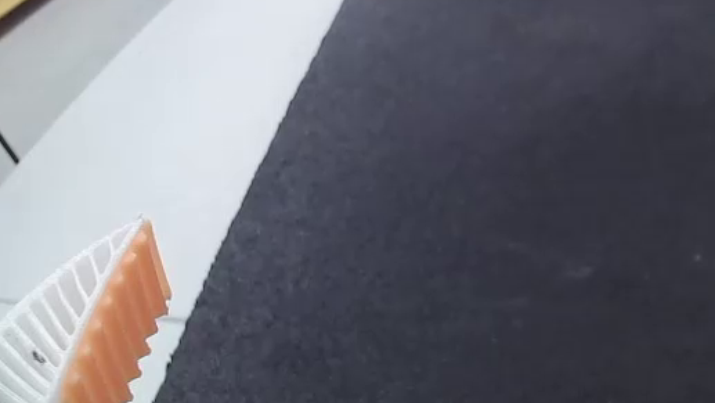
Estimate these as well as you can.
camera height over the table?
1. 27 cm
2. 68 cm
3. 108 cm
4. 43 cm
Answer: 1
